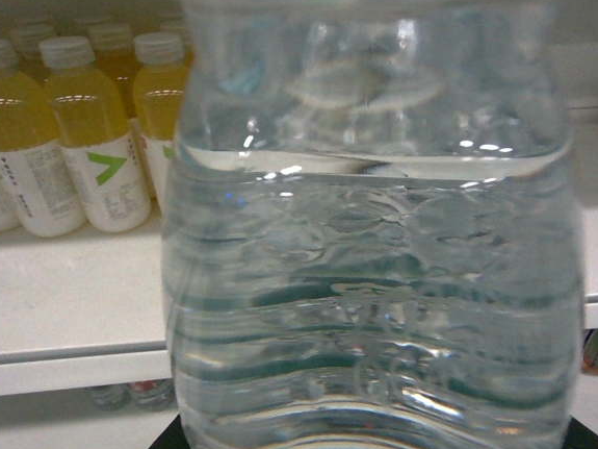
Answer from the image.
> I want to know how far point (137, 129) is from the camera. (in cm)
Somewhere near 39.9cm.
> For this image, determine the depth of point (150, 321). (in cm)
I'd estimate 33.8cm.
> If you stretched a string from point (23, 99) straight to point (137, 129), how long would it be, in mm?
They're about 94mm apart.
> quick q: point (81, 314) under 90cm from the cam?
yes
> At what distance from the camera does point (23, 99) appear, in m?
0.360m, roughly.
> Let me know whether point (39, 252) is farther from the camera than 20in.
no
